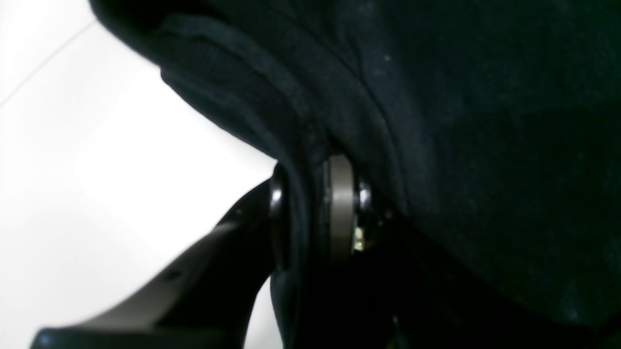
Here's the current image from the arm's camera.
| depth of pixel (11, 78) | 206 mm |
| camera range to pixel (13, 24) | 198 mm |
| pixel (13, 24) to pixel (11, 78) dist | 41 mm |
